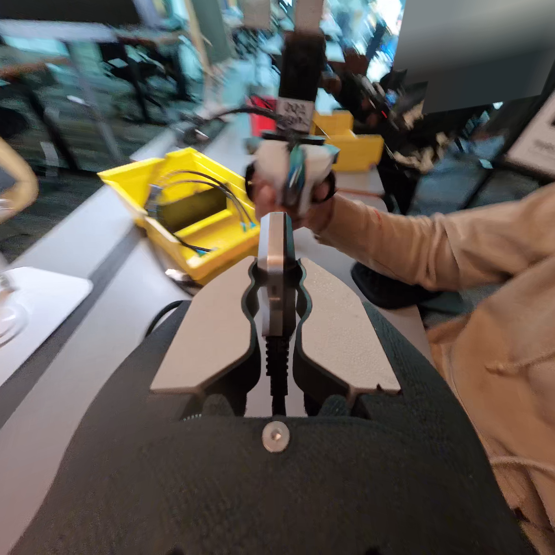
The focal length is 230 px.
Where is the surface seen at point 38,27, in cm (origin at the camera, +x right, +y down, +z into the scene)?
(-46.0, -48.0, 44.7)

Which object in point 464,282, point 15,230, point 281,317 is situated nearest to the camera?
point 281,317

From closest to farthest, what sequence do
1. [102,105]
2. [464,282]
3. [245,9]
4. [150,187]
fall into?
[464,282] < [150,187] < [245,9] < [102,105]

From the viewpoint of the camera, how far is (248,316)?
0.289 ft

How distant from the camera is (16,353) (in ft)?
1.076

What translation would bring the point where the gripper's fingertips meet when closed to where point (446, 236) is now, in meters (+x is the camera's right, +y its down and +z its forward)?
(0.287, -0.060, 0.250)

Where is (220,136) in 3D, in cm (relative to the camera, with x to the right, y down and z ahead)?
(-21.0, -52.3, 86.6)

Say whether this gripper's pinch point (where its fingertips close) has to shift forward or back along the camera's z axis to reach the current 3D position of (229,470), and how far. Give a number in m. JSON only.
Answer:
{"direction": "back", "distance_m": 0.099}

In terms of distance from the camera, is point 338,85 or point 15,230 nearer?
point 338,85

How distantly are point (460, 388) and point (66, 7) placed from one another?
2.386ft

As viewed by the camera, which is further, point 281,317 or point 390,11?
point 390,11

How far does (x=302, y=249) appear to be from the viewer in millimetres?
516

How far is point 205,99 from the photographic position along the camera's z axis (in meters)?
0.971

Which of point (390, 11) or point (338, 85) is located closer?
point (338, 85)

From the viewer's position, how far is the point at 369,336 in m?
0.079

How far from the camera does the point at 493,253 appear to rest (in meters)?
0.342

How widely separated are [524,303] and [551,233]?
0.297 feet

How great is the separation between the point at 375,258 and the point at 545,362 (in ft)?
0.765

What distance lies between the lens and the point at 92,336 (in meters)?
0.356

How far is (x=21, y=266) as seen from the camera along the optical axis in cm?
43.4

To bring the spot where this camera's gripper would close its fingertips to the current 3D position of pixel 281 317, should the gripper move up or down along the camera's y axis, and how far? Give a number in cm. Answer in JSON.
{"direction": "down", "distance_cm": 2.9}

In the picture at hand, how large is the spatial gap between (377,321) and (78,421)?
1.248ft

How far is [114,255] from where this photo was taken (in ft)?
1.532

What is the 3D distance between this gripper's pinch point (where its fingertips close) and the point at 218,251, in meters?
0.297

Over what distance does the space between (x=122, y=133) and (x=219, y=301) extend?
3444 mm

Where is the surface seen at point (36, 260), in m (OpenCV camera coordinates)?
(-0.461, -0.032, 0.445)

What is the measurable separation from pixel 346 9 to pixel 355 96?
13.948ft
